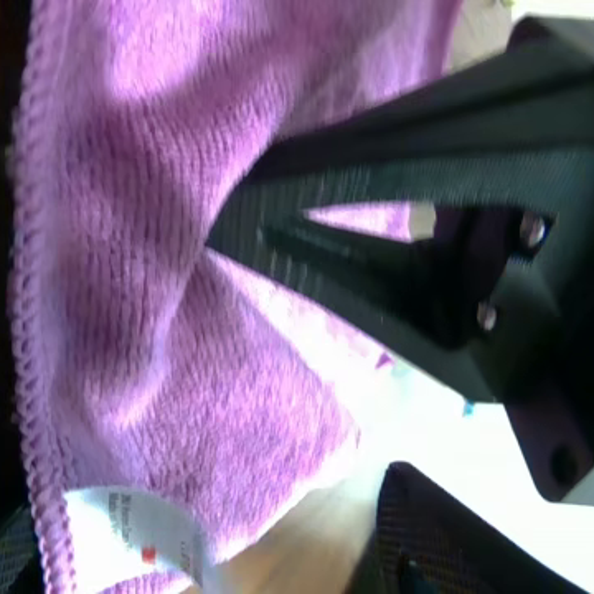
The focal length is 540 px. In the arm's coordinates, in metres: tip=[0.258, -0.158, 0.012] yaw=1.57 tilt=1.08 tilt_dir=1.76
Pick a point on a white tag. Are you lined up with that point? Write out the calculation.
White tag: pixel (137, 535)
Going straight down, the gripper lands at: (118, 453)
Offset right in the picture ≈ -0.002 m
Offset up in the picture ≈ -0.016 m
Picture right, in the arm's axes = (cos(yaw), sin(yaw)) = (cos(1.57), sin(1.57)) = (0.001, 1.000)
Picture up, in the arm's axes = (-sin(yaw), cos(yaw)) = (-1.000, 0.001)
Move = offset right × picture right + offset up × picture up = -0.002 × (0.001, 1.000) + (-0.016) × (-1.000, 0.001) = (0.016, -0.002) m
New position = tip + move = (0.258, -0.158) + (0.016, -0.002) = (0.274, -0.160) m
Length of the move = √(0.016² + (-0.002)²) = 0.016 m
Lined up (within 0.02 m)? 0.016 < 0.02, so yes
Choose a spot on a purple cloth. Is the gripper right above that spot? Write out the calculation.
Purple cloth: pixel (177, 388)
Going straight down, the gripper lands at: (118, 453)
Offset right in the picture ≈ 0.020 m
Offset up in the picture ≈ 0.005 m
Picture right, in the arm's axes = (cos(yaw), sin(yaw)) = (cos(1.57), sin(1.57)) = (0.001, 1.000)
Picture up, in the arm's axes = (-sin(yaw), cos(yaw)) = (-1.000, 0.001)
Move = offset right × picture right + offset up × picture up = 0.020 × (0.001, 1.000) + 0.005 × (-1.000, 0.001) = (-0.005, 0.020) m
New position = tip + move = (0.258, -0.158) + (-0.005, 0.020) = (0.253, -0.138) m
Length of the move = √((-0.005)² + 0.020²) = 0.021 m
Lined up (within 0.02 m)? 0.021 ≥ 0.02, so no
